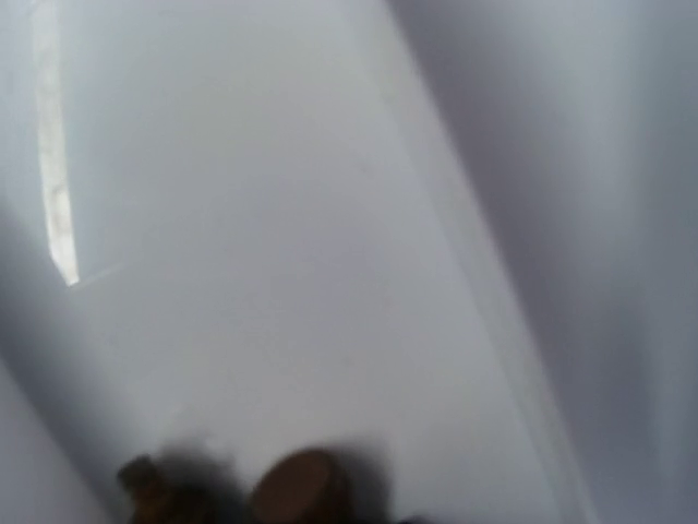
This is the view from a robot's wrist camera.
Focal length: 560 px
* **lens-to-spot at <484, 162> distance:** 7.6 centimeters
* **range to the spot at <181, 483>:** 9.1 centimeters
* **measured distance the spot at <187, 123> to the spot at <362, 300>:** 3.6 centimeters
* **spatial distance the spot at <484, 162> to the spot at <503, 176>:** 0.3 centimeters
